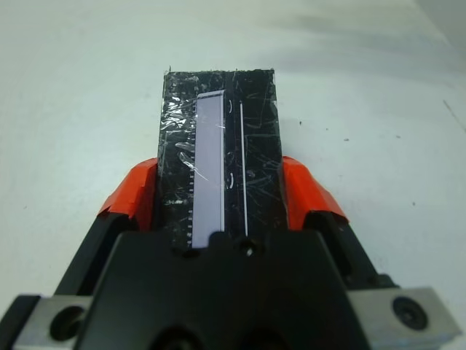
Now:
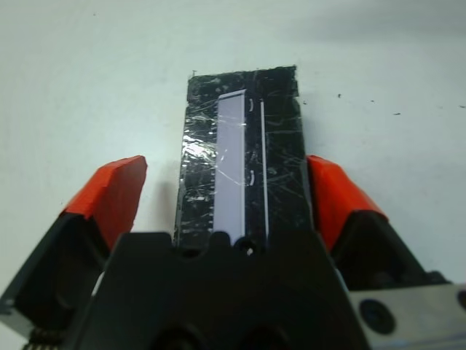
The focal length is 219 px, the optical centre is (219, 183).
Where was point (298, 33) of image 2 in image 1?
hidden
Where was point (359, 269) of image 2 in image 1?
on the gripper
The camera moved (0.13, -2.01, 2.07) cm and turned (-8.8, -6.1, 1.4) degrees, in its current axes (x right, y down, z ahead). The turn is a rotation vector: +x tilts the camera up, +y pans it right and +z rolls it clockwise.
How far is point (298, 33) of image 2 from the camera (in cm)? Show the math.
In image 1: hidden, so can't triangulate
Depth: about 17.1 cm
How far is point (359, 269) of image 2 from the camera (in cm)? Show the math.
In image 1: it moves with the camera, so can't triangulate
Depth: about 7.5 cm
